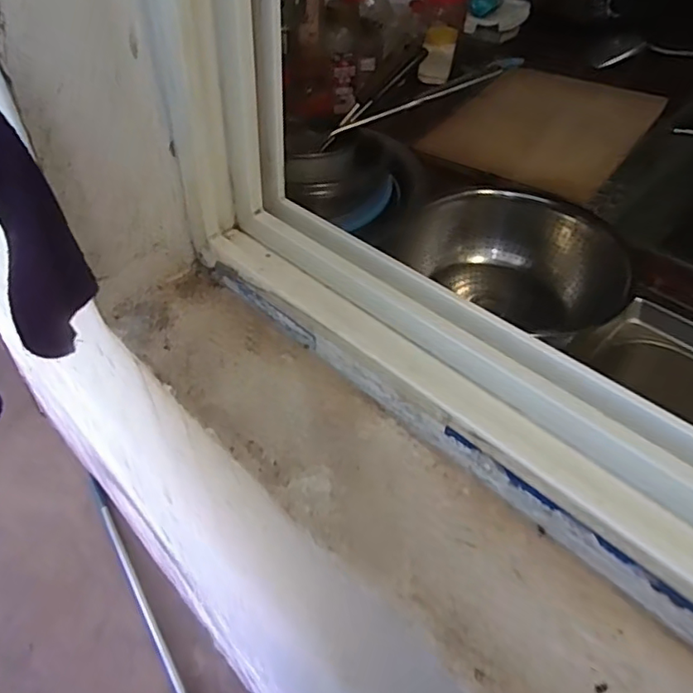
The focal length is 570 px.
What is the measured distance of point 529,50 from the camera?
1519 millimetres

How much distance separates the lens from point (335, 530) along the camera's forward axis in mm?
310

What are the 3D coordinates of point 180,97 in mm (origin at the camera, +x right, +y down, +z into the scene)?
(-109, -163, 352)

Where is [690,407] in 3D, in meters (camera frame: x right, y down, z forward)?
(0.430, 0.076, 0.829)

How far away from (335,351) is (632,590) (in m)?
0.190

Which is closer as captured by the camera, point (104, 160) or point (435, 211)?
point (104, 160)

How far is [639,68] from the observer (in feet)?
4.448

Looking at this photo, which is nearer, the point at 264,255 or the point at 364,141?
the point at 264,255

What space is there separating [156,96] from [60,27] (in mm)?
73

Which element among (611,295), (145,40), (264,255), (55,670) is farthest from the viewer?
(55,670)

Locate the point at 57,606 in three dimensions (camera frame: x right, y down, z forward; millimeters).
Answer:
(-655, 585, 1216)

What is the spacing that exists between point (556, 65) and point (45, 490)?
5.787ft

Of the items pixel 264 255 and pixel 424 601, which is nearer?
pixel 424 601

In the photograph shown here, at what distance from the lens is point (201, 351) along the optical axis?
0.388 meters

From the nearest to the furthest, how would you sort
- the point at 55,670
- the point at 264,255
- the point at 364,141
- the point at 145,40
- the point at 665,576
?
the point at 665,576 < the point at 145,40 < the point at 264,255 < the point at 364,141 < the point at 55,670

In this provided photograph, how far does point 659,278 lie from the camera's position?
34.02 inches

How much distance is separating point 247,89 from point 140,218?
11.6 centimetres

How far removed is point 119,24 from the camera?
0.301 meters

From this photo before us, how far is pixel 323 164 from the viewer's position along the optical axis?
79.5 centimetres

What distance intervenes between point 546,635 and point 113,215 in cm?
34.3

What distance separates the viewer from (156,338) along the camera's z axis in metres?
0.394

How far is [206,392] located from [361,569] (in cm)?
14.5

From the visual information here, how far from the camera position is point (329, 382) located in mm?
372
